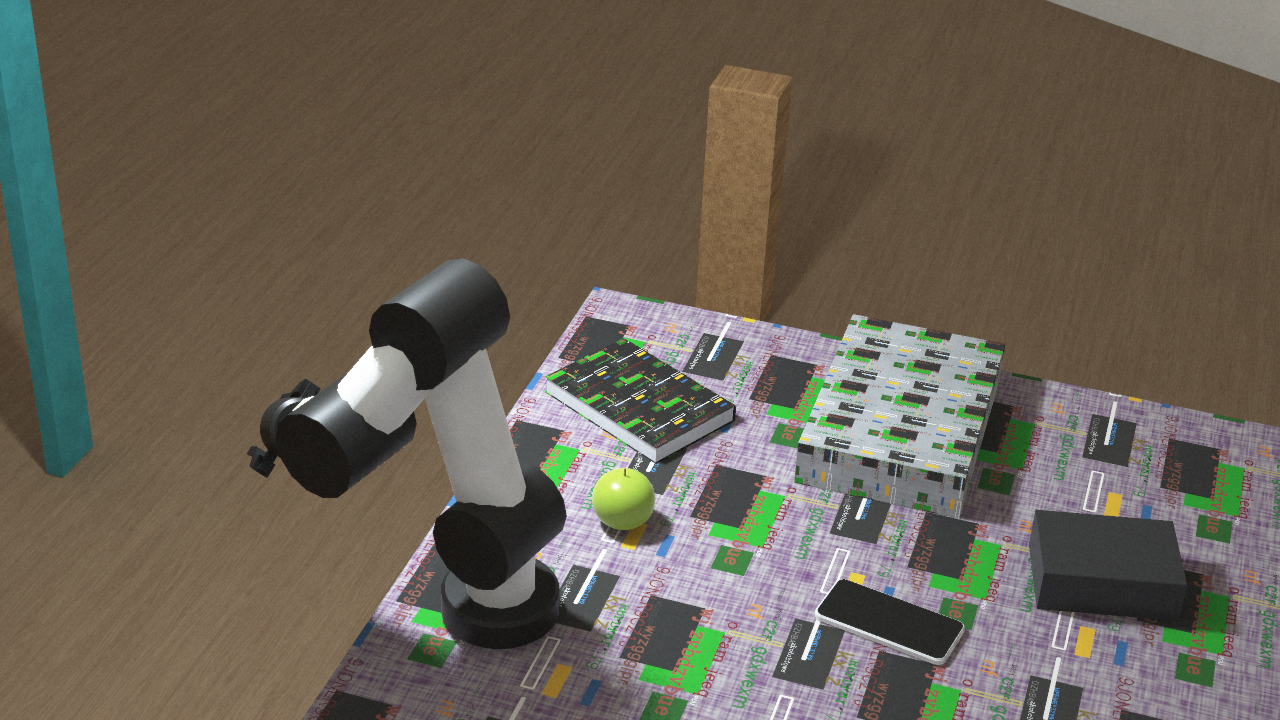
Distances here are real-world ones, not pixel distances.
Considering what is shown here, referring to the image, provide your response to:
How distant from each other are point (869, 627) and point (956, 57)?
292.7 cm

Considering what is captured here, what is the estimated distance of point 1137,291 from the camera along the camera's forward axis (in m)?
3.827

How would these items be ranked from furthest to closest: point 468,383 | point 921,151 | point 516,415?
point 921,151 → point 516,415 → point 468,383

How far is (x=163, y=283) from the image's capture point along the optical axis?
146.18 inches

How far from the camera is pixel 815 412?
2.220 meters

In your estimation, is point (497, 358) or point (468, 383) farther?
point (497, 358)

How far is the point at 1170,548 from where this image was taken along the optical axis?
2052 millimetres

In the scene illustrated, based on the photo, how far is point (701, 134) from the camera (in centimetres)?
431.0

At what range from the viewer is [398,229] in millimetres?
3915

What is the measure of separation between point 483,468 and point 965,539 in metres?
0.568

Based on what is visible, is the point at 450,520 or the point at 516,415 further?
the point at 516,415

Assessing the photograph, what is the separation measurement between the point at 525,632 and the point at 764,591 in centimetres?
26.3

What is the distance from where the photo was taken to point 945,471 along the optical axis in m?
2.136

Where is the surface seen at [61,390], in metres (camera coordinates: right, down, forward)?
(-0.921, 0.049, 3.139)

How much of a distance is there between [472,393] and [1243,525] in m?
0.894

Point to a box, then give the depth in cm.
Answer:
(1106, 565), 202.5 cm

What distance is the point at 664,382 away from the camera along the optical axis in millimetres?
2318

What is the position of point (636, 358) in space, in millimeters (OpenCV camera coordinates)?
(-4, -2, 2359)

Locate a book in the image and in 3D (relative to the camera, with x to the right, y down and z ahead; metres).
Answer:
(640, 400), at (0.001, 0.047, 2.286)
